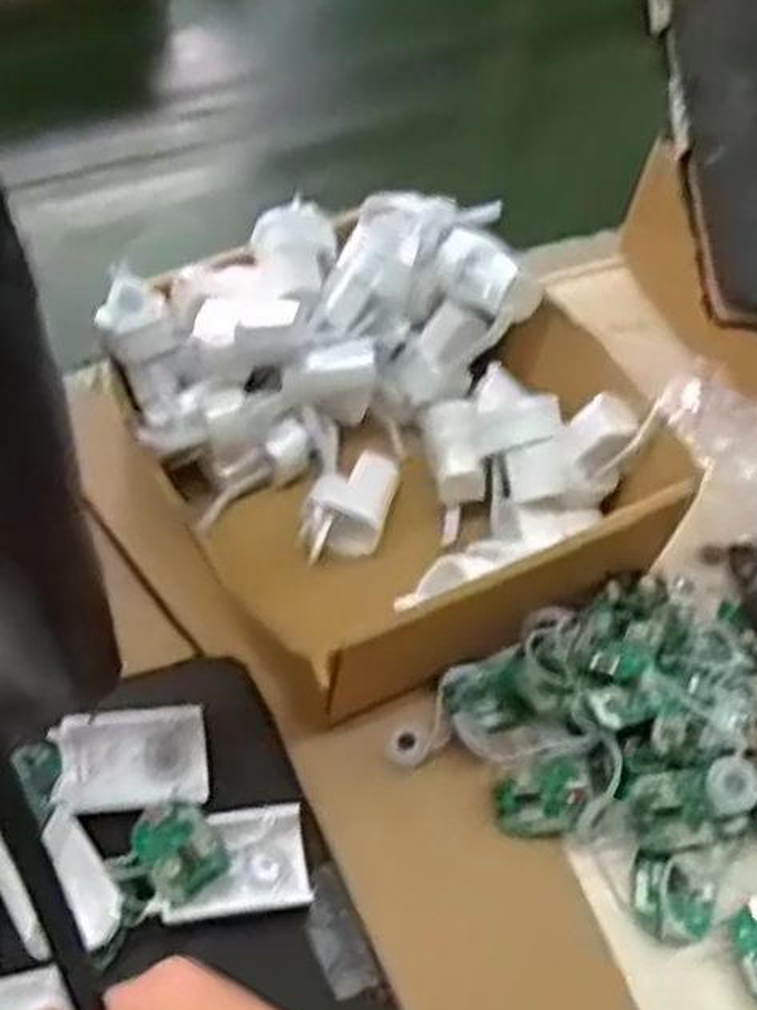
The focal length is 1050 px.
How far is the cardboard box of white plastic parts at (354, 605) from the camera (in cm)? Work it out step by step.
Edges: (265, 644), (638, 400)
Actual size ≈ 19.9 cm
Size in pixels = √((638 − 265)² + (644 − 400)²) = 446 px
Depth = focal length × actual size ÷ size in pixels = 1050 × 19.9 ÷ 446 = 46.8 cm
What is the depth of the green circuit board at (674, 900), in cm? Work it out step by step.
Edges: (674, 855), (675, 947)
Actual size ≈ 3.4 cm
Size in pixels = √((675 − 674)² + (947 − 855)²) = 92 px
Depth = focal length × actual size ÷ size in pixels = 1050 × 3.4 ÷ 92 = 38.8 cm
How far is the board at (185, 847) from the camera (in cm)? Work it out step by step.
Edges: (150, 809), (197, 895)
Actual size ≈ 3.5 cm
Size in pixels = √((197 − 150)² + (895 − 809)²) = 98 px
Depth = focal length × actual size ÷ size in pixels = 1050 × 3.5 ÷ 98 = 37.5 cm
